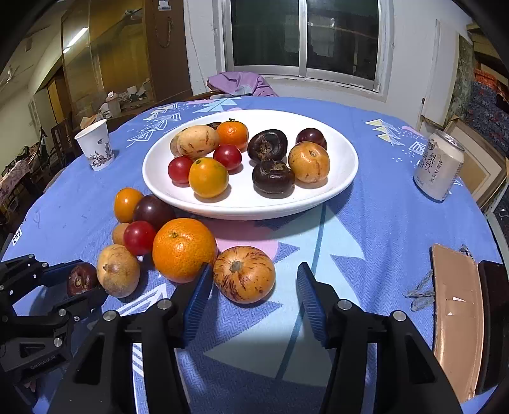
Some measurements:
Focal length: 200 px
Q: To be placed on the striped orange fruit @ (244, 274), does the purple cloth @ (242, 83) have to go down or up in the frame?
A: down
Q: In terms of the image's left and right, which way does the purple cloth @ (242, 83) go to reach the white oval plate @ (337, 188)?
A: right
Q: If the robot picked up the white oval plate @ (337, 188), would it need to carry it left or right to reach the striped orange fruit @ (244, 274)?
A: left
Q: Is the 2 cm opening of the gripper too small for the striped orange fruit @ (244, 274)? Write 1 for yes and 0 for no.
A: 1
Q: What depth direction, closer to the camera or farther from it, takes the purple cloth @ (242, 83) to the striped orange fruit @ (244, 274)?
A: closer
